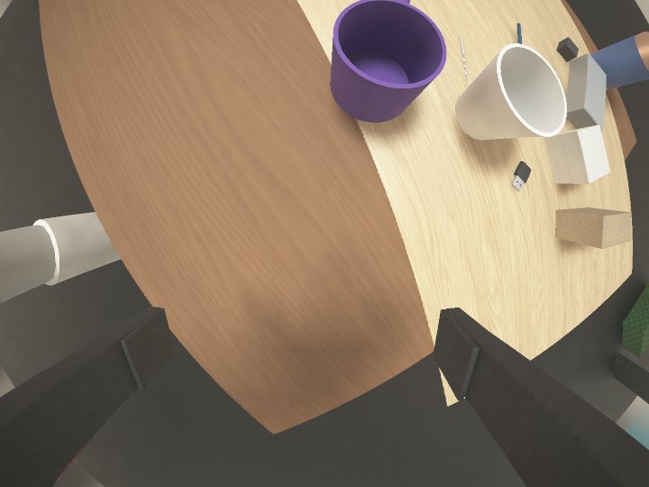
the cup near (525, 93) camera distance (centimeters): 16.4
measured distance the mug near (383, 55) to the box near (593, 226) (centimeters): 26.7
the point at (325, 399) depth (centimeters): 26.9
direct distance the cup near (525, 93)–the cube near (578, 155) (centimeters): 9.1
